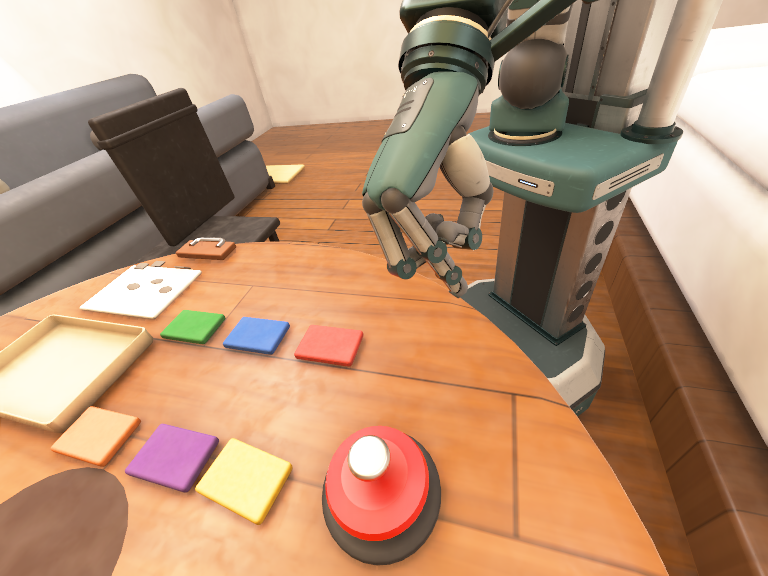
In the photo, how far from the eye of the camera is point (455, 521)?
303 millimetres

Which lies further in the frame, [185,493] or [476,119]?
[476,119]

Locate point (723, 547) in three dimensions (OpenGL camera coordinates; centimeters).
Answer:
(67.7, -51.8, -66.9)

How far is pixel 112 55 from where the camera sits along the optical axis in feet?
8.30

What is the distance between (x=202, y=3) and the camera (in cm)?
324.9

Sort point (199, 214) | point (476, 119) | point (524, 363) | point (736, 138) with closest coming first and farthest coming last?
point (524, 363) < point (736, 138) < point (199, 214) < point (476, 119)

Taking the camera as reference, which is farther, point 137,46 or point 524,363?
point 137,46

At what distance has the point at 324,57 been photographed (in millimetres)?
3728

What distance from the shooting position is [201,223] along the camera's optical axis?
1.42m

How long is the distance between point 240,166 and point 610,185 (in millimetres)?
2470

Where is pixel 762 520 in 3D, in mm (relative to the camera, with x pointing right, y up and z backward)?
(722, -444, -640)

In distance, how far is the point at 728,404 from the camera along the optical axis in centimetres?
80.6

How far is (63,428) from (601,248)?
1.06 meters

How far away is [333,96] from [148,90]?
2034 millimetres

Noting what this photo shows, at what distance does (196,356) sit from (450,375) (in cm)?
36.9

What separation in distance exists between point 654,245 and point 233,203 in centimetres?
243.0

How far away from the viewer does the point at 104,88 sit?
2251 mm

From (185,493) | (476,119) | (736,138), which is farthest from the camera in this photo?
(476,119)

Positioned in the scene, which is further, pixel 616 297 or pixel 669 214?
pixel 616 297

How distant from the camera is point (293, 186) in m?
2.83

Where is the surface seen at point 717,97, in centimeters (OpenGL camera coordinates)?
(98.1, 56.0, -98.6)

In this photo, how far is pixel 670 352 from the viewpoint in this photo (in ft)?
3.05

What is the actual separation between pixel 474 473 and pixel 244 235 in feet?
4.03
